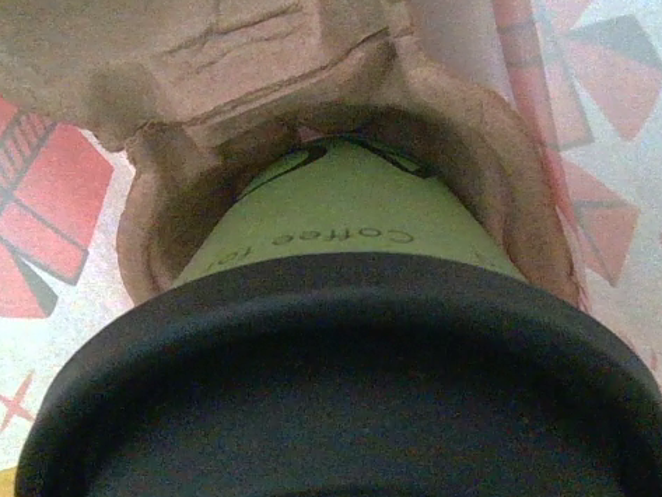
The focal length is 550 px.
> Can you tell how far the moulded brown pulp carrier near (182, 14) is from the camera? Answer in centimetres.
12.3 centimeters.
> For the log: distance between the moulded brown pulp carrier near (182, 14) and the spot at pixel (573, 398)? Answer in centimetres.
11.0 centimeters.
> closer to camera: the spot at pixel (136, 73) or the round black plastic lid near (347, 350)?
The round black plastic lid near (347, 350).
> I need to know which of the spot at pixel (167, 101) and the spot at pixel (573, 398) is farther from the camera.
The spot at pixel (167, 101).
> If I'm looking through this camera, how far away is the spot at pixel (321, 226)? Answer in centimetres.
7.8 centimeters.
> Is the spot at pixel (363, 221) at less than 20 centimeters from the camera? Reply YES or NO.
YES.
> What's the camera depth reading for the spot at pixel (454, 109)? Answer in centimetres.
11.3 centimeters.
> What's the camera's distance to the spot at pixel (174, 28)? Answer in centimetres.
12.2 centimeters.
